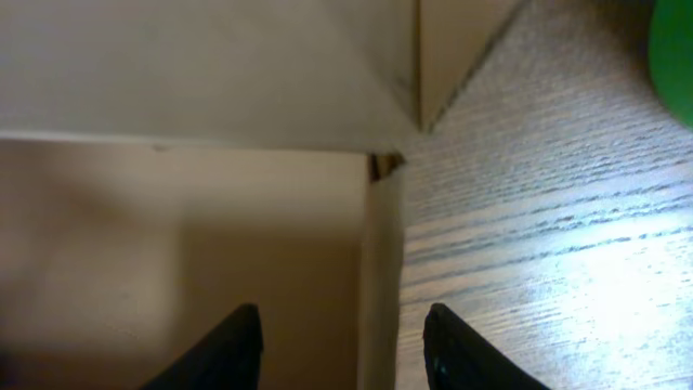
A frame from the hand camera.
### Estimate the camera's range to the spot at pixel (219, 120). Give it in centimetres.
about 14.5 cm

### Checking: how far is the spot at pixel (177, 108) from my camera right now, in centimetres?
about 14.5 cm

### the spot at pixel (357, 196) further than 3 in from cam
yes

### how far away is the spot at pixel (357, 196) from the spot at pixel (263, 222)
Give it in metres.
about 0.043 m

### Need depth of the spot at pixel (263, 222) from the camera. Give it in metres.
about 0.154 m

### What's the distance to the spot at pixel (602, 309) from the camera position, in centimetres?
about 15.1 cm

